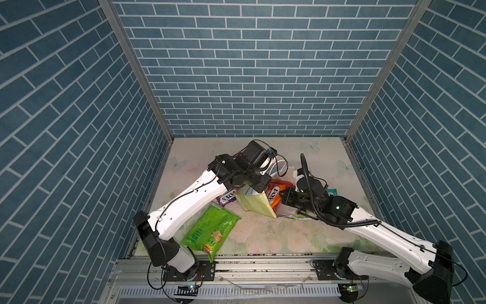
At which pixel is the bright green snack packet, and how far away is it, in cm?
(207, 234), 80.4 cm
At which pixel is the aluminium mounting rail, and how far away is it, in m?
(238, 281), 0.737 m
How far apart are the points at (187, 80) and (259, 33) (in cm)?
42.5
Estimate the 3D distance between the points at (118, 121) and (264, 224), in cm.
78.4
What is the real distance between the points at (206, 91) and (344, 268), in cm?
100.0
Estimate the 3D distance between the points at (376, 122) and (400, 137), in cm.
18.5
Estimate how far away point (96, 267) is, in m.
0.67
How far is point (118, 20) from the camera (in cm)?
74.7
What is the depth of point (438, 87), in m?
0.67
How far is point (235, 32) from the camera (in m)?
0.79
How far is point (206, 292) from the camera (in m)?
0.71
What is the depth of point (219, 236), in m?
0.79
